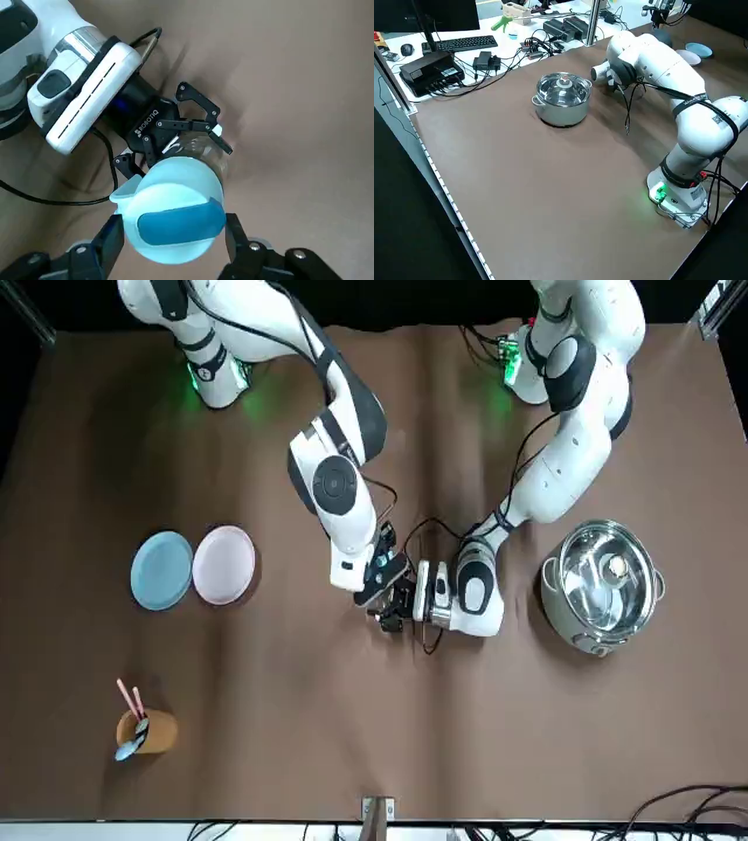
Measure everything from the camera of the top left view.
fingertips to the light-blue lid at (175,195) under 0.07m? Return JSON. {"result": true}
